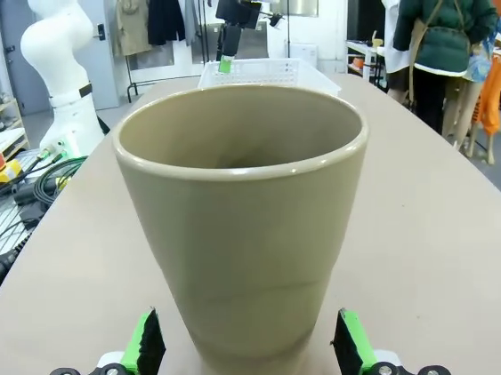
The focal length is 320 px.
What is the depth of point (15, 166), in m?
0.677
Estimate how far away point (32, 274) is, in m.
0.264
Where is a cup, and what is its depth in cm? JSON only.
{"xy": [241, 223], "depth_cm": 7.7}
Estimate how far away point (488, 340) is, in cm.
18.6
